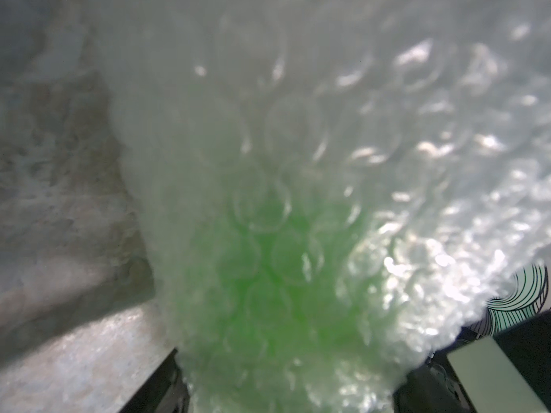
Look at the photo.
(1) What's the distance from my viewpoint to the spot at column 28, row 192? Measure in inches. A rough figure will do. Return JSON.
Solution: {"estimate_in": 3}
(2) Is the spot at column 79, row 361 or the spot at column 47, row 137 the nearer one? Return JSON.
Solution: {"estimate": "spot at column 47, row 137"}
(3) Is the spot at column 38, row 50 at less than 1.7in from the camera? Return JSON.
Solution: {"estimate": false}
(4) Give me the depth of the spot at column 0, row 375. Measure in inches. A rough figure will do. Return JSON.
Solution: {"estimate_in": 3}
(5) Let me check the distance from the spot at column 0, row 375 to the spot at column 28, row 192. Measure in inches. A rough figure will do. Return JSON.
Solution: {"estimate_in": 2}
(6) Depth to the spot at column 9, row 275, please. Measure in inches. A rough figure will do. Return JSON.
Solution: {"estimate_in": 3}
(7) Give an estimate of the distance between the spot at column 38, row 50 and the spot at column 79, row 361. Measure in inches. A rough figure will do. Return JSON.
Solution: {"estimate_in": 4}
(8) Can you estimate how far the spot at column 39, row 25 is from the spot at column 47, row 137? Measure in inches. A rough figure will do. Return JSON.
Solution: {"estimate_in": 1}
